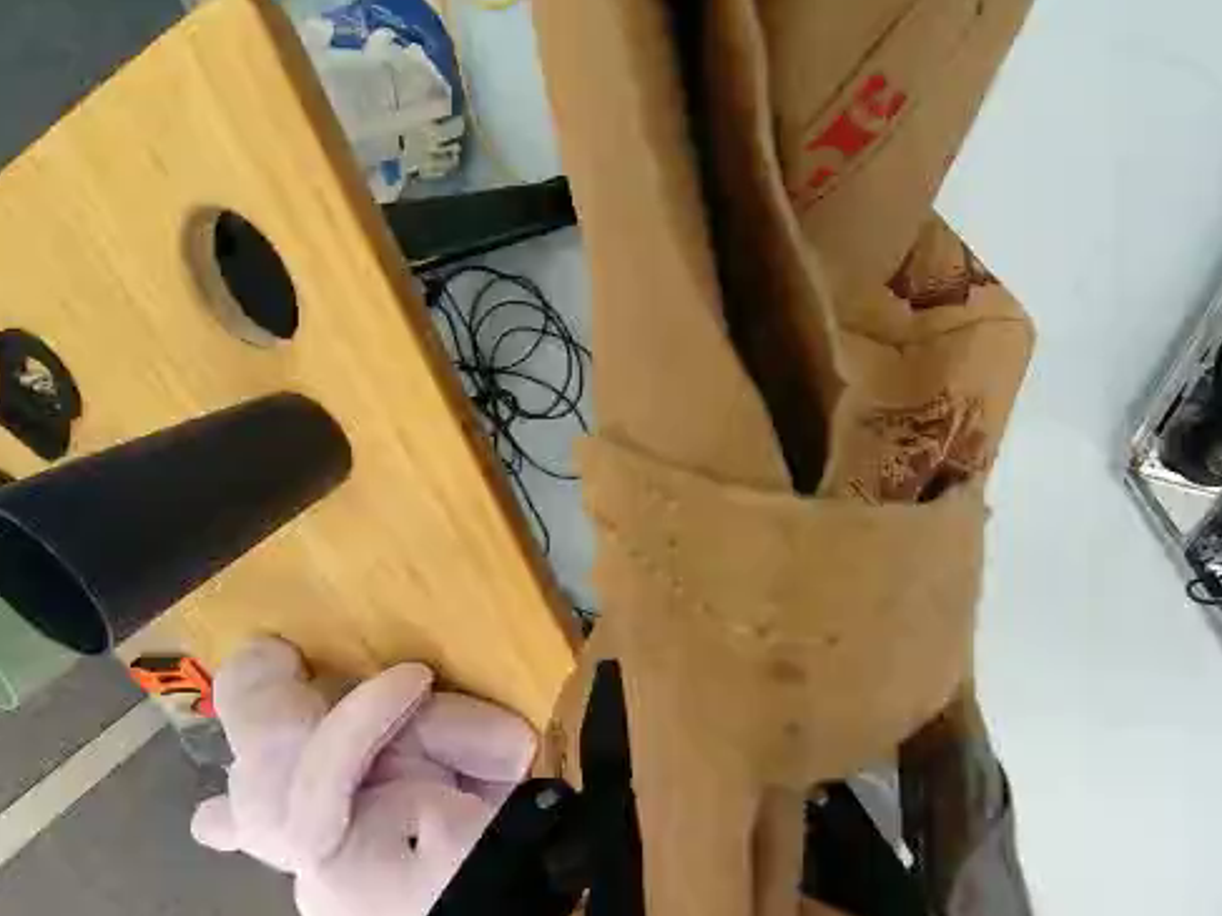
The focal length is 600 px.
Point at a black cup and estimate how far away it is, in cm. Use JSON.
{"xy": [96, 543], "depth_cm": 26.0}
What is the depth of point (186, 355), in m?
0.391
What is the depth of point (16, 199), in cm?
36.3
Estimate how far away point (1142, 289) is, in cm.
79.8
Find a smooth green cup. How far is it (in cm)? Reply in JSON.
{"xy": [18, 666], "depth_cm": 35.4}
